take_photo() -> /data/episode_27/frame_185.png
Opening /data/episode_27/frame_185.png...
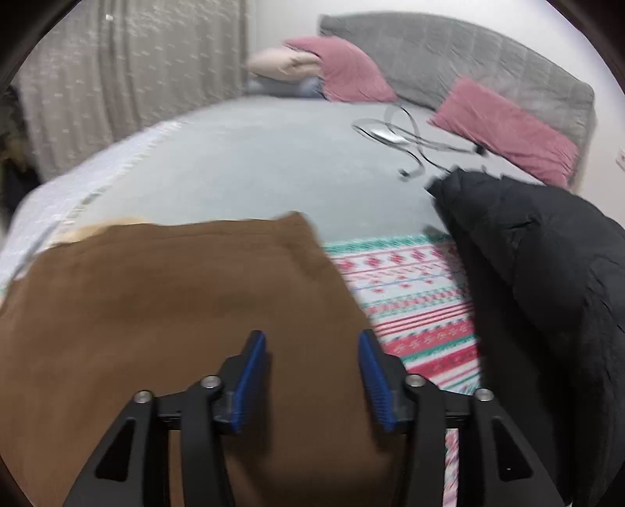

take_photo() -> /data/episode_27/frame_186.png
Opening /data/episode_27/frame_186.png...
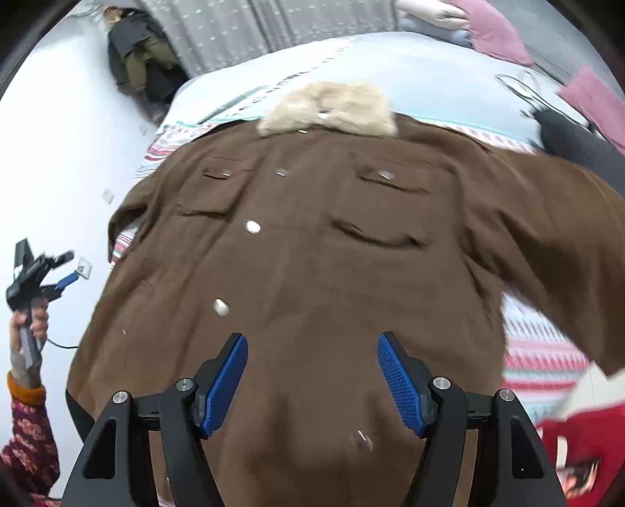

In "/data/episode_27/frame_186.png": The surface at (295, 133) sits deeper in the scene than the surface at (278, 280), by 12 cm.
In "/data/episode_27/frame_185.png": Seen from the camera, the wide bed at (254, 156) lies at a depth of 45 cm.
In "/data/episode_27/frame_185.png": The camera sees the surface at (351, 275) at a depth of 23 cm.
